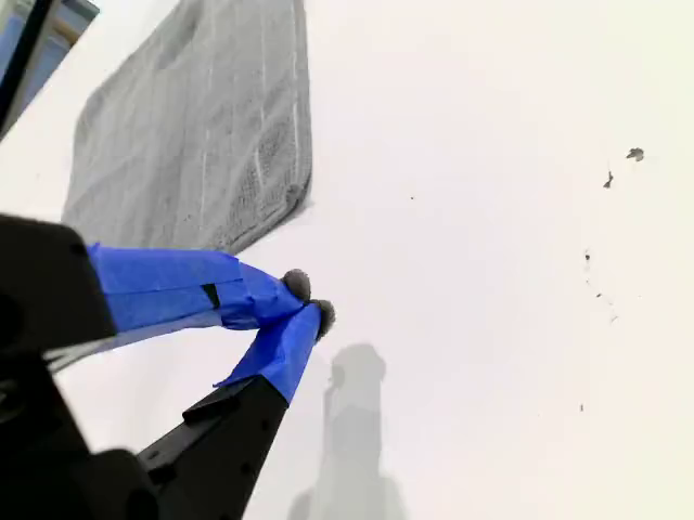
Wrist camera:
point (271, 189) or point (601, 481) farther away: Point (271, 189).
depth at point (437, 428): 13.8 cm.
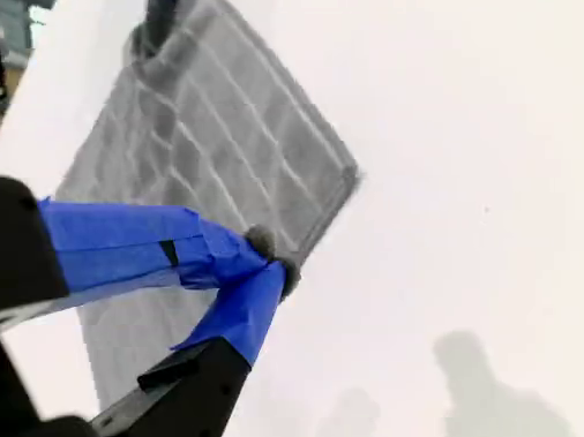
point (323, 390) or point (453, 208) farther away: Point (323, 390).
depth at point (364, 404): 24.0 cm.
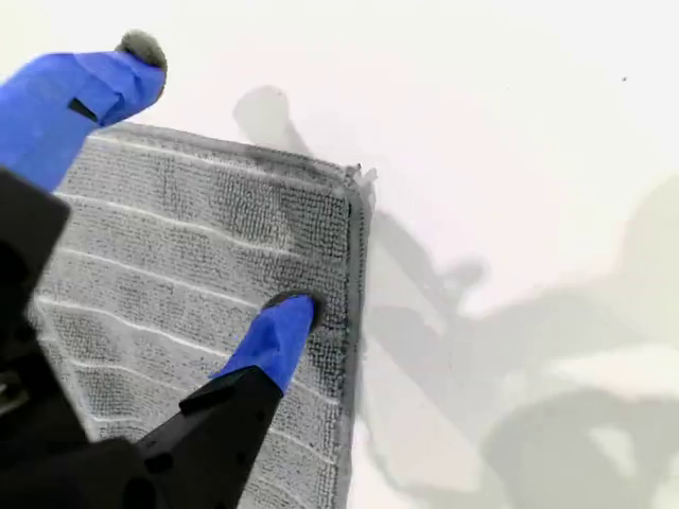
point (419, 470) or point (571, 387) farther away: Point (419, 470).
depth at point (141, 176): 20.1 cm.
